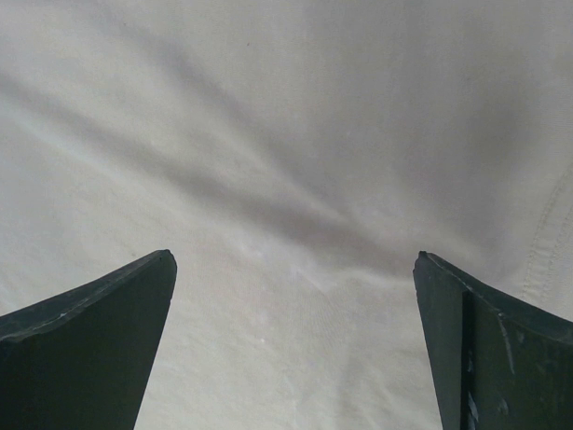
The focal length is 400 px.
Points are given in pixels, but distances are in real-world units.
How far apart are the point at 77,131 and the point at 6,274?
0.464ft

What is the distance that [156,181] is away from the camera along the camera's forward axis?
22.3 centimetres

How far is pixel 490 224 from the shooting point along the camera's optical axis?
169 mm

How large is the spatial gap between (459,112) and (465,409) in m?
0.113

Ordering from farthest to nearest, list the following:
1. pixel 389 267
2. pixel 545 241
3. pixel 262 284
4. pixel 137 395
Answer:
pixel 262 284
pixel 389 267
pixel 545 241
pixel 137 395

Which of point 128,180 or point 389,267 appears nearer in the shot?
point 389,267

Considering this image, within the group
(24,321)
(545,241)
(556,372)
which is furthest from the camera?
(545,241)

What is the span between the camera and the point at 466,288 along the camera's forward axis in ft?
0.329

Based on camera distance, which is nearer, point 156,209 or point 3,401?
point 3,401

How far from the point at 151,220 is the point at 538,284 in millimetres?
201

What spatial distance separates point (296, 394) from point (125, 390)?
0.147 metres

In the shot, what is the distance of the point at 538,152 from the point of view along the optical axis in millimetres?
154

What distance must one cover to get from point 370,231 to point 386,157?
0.036 metres

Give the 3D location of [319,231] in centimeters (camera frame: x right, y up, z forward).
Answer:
(1.6, -0.8, 19.8)

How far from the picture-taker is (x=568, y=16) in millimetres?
137

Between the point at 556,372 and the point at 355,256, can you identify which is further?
the point at 355,256

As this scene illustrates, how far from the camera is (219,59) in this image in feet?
0.616

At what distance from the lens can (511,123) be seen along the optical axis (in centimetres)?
15.4

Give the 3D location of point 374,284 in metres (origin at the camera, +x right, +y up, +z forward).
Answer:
(0.044, -0.034, 0.197)

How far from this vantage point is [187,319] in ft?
0.816

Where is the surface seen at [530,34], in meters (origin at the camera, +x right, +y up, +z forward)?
(0.091, 0.067, 0.143)

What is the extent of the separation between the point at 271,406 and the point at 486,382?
7.51 inches

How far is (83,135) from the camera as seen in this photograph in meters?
0.230
